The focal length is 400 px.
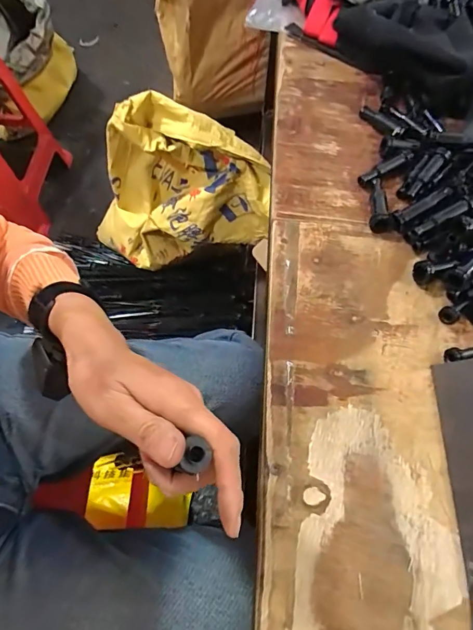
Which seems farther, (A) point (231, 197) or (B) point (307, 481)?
(A) point (231, 197)

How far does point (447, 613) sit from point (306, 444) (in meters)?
0.153

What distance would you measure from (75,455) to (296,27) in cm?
65.9

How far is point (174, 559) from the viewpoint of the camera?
0.399 meters

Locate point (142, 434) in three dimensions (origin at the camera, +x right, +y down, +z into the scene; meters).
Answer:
(-0.052, 0.066, 0.222)

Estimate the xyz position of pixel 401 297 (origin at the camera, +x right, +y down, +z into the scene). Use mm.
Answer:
(168, -18, 408)

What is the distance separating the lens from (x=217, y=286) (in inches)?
46.20

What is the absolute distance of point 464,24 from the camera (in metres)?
0.507

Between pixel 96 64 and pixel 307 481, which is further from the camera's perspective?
pixel 96 64

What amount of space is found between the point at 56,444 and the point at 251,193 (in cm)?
63.7

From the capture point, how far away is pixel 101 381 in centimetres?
24.1

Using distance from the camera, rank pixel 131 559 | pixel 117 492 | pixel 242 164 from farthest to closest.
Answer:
1. pixel 117 492
2. pixel 242 164
3. pixel 131 559

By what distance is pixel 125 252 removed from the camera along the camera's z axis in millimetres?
1141

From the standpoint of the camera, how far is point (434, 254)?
1.396ft

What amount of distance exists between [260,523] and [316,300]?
0.210 metres

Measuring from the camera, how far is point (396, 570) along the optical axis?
0.308m

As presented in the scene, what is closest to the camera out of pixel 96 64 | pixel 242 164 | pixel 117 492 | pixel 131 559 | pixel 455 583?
pixel 455 583

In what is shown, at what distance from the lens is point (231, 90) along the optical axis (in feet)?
4.192

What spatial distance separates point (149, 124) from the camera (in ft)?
2.882

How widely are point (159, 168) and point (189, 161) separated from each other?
0.128 meters

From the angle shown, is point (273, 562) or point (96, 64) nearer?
point (273, 562)

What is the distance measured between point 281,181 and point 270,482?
0.325m

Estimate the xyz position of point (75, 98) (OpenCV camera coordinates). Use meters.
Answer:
(-0.642, -0.863, 1.593)
